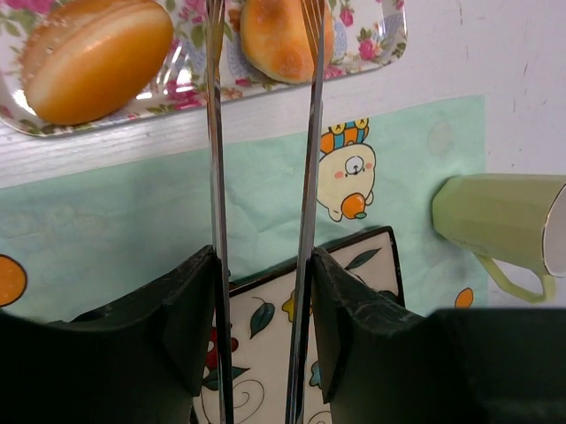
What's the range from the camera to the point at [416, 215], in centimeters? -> 35.2
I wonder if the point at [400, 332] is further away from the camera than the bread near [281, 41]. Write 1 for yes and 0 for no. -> 0
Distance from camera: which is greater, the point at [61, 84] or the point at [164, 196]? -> point at [164, 196]
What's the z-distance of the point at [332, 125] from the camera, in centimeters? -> 28.7
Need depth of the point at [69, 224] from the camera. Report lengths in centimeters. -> 21.0
